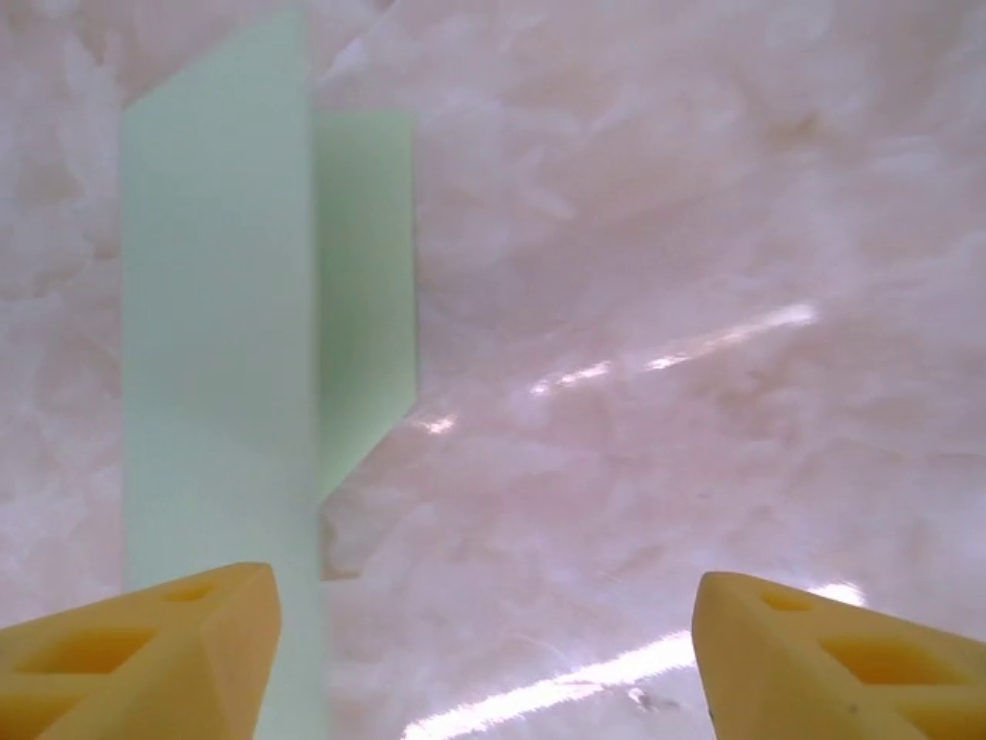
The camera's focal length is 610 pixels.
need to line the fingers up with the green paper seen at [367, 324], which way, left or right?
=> I'd say left.
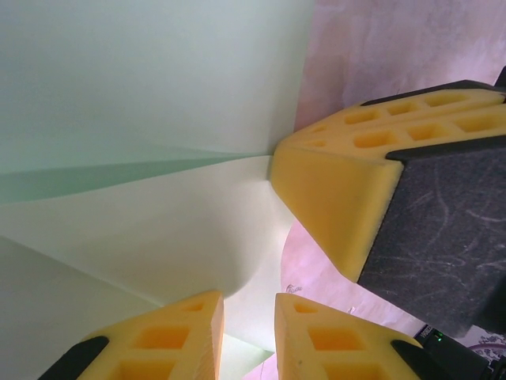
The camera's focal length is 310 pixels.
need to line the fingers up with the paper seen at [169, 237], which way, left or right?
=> I'd say left.
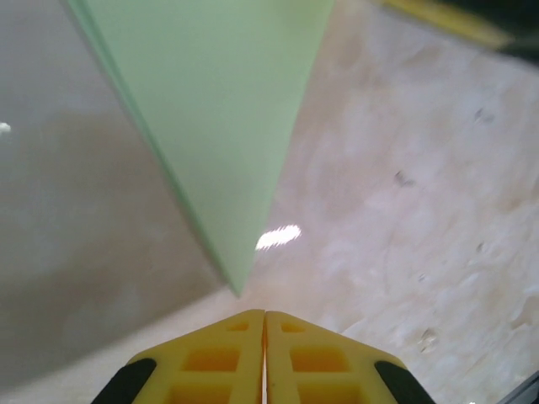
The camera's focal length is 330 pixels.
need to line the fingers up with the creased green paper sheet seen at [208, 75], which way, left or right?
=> I'd say left.
